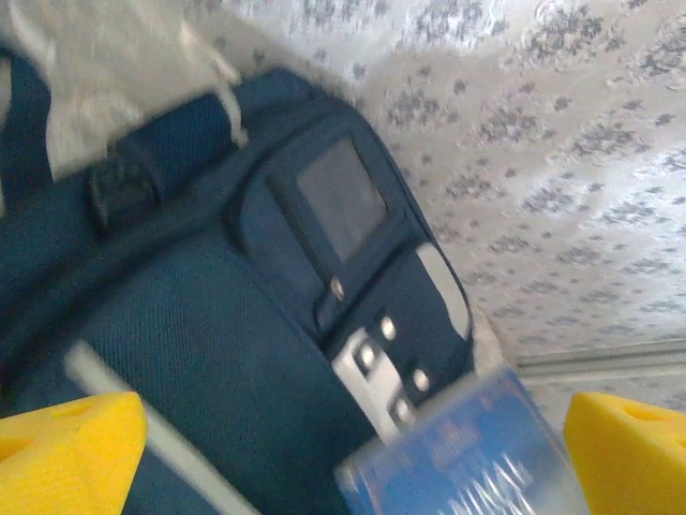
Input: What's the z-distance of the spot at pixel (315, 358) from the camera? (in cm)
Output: 27
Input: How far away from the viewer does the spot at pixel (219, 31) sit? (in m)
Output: 0.35
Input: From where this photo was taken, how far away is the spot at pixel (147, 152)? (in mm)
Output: 234
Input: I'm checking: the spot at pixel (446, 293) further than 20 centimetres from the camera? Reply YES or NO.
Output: YES
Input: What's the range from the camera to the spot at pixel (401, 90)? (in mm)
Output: 374
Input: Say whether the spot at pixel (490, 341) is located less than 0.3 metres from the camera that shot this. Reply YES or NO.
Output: NO
